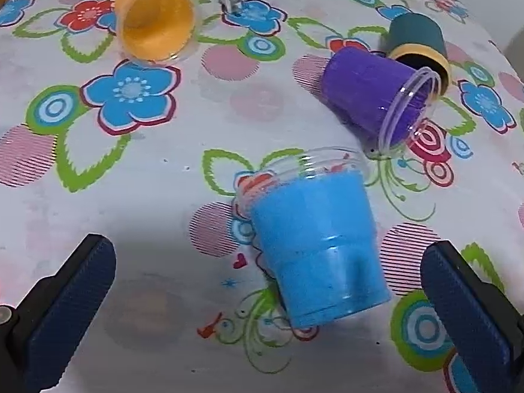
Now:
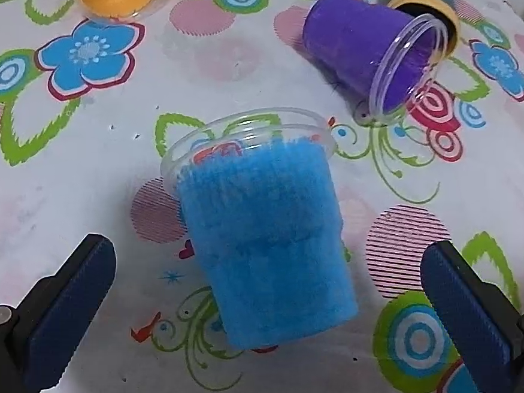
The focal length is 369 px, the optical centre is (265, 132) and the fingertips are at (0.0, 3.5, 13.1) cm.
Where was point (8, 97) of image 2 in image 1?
[59, 130]
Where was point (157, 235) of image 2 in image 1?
[213, 250]
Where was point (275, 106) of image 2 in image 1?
[304, 144]
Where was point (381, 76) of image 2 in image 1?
[389, 120]
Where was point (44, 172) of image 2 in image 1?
[104, 198]
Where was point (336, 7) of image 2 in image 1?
[351, 60]
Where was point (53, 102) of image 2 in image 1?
[105, 136]
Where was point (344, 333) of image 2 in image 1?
[367, 323]
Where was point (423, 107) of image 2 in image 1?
[419, 142]
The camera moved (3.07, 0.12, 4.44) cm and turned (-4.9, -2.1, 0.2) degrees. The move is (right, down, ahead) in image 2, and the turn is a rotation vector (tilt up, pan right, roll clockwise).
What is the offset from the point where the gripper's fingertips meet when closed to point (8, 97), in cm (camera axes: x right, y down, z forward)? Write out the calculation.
In image 1: (59, 130)
Lens distortion: too large to triangulate
Estimated depth ~ 21.0 cm
Right of the camera ~ -17.9 cm
Down from the camera ~ -2.4 cm
From the fingertips = (right, down, depth) - fingertips = (-17.9, -2.4, 21.0) - (0.0, 3.5, 13.1) = (-17.9, -5.9, 7.9) cm
Is that point where the fingertips would close? no
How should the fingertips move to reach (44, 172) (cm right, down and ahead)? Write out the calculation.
In image 1: (104, 198)
Lens distortion: too large to triangulate
Estimated depth ~ 18.2 cm
Right of the camera ~ -12.6 cm
Down from the camera ~ 2.3 cm
From the fingertips = (right, down, depth) - fingertips = (-12.6, 2.3, 18.2) - (0.0, 3.5, 13.1) = (-12.6, -1.2, 5.1) cm
Is that point where the fingertips would close? no
